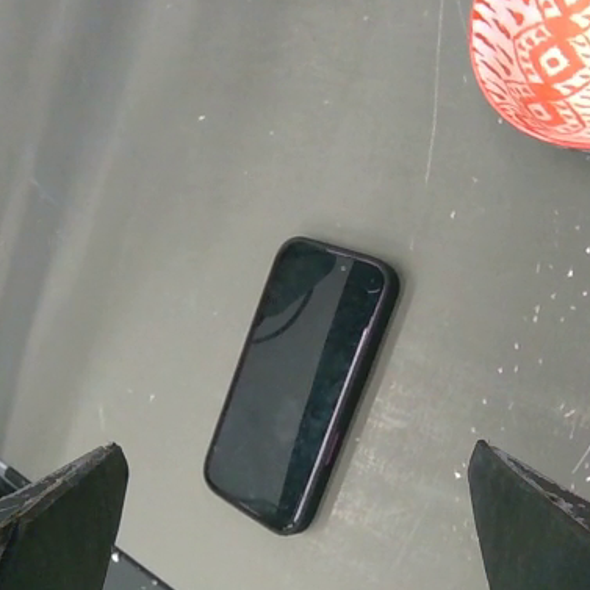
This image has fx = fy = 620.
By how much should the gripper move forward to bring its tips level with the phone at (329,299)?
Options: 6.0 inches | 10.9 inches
6.0 inches
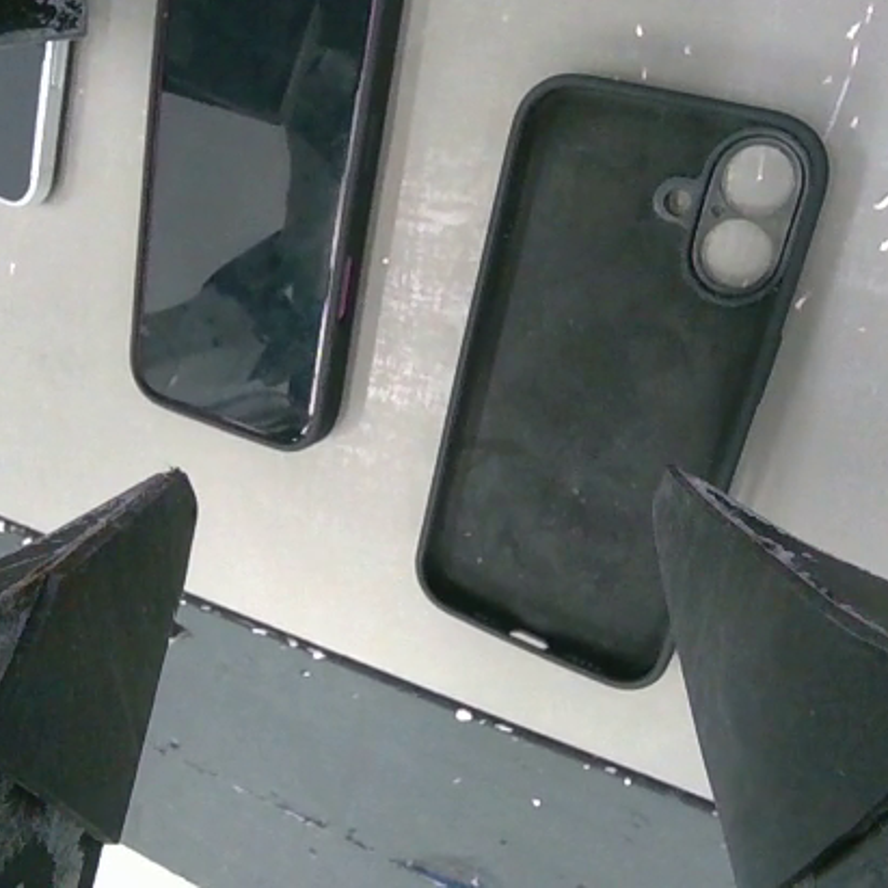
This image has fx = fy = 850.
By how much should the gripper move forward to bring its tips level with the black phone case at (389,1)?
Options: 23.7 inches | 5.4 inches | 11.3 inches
5.4 inches
